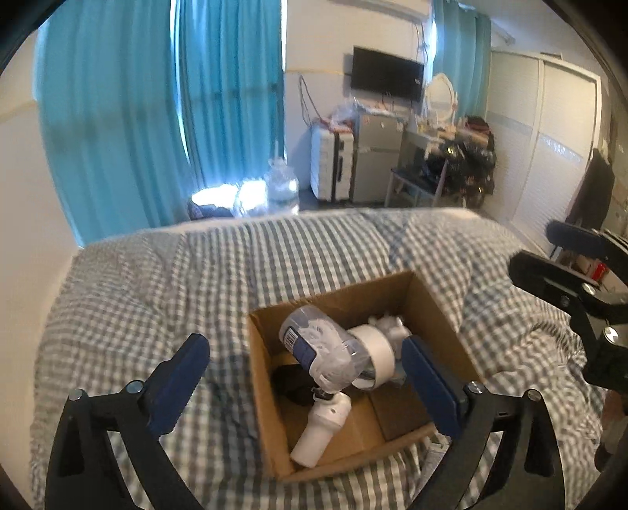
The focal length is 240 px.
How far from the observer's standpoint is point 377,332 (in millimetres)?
267

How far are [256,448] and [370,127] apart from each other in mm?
2029

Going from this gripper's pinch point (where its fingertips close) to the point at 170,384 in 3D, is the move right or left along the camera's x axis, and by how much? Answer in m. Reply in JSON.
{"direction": "left", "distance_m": 0.048}

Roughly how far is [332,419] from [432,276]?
29.0cm

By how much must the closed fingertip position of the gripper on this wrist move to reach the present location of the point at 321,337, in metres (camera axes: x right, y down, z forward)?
(0.017, 0.034, 0.105)

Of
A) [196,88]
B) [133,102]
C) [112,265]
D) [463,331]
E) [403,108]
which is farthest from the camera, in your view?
[403,108]

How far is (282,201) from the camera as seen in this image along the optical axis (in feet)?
5.440

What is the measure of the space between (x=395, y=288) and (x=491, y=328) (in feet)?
0.559

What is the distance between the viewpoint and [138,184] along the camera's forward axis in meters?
1.100

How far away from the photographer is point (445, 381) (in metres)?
0.071

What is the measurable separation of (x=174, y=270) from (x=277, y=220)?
258mm

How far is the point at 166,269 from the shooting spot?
43.6cm

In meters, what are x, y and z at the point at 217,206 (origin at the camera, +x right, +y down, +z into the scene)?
(-0.720, -0.518, 1.859)

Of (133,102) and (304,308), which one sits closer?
(304,308)

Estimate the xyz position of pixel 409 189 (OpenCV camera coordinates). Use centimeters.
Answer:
(106.6, -81.1, 220.5)

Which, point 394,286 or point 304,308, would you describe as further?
point 394,286

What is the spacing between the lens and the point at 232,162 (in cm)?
207.1

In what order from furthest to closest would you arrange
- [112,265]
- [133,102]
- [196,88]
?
[196,88] → [133,102] → [112,265]

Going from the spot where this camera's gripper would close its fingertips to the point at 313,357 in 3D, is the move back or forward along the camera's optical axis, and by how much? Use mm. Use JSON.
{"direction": "forward", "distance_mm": 97}

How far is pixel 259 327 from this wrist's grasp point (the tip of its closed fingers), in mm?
165

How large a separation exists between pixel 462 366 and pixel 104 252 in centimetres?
75.1

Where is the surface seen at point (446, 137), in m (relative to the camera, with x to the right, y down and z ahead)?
(1.358, -1.264, 1.770)

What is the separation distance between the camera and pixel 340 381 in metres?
0.221

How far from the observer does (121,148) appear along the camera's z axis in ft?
2.869

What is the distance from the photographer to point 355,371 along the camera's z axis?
22.5cm

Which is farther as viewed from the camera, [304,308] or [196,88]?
[196,88]

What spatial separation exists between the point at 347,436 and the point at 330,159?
6.034 feet
